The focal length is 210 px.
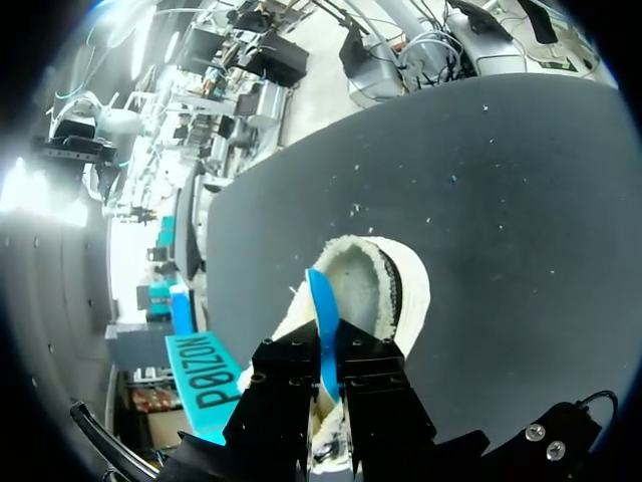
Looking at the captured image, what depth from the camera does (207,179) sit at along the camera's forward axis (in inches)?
42.88

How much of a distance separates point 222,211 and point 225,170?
107.25 inches

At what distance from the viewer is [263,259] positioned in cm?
29.7

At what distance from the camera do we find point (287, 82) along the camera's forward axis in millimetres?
1586

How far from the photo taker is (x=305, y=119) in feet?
4.74

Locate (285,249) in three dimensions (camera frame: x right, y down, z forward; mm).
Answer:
(-51, 3, 257)

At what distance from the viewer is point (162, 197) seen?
277.4 centimetres

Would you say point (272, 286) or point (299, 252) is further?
point (272, 286)

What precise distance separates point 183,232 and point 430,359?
146.4 centimetres

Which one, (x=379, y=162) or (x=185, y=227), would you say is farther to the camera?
(x=185, y=227)

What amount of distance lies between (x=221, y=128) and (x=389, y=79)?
191.6cm

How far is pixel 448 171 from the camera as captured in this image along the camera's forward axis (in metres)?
0.12

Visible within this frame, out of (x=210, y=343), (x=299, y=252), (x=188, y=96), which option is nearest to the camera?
(x=299, y=252)

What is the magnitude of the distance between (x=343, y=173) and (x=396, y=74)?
2.656 ft

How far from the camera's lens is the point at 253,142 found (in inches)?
75.64

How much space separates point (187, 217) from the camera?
1.02 m

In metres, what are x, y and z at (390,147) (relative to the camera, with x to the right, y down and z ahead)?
(0.053, -0.083, 0.157)

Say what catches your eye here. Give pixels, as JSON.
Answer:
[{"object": "blue insole", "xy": [319, 312]}]
